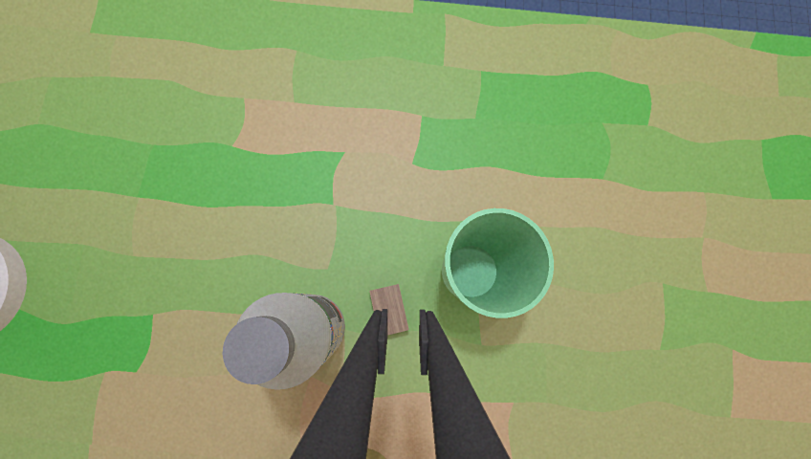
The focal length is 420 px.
- For the fingertips, which is closer: the block at column 394, row 306 or the bottle at column 276, row 342?
- the bottle
- how far left or right do the fingers have to go to be in line with the cup at column 498, row 263
Report lengths in m.
- right: 0.078 meters
- Relative to the gripper's current aim, how far over and up or down is the surface at column 227, row 127 in m?
- left: 0.156 meters, up: 0.073 meters
- What is the separation between the fingertips and the surface at column 572, row 436 in m?
- 0.260 meters
- How far forward along the gripper's axis does the cup at column 498, row 263 sit relative to the gripper's fingertips in m?
- 0.183 meters
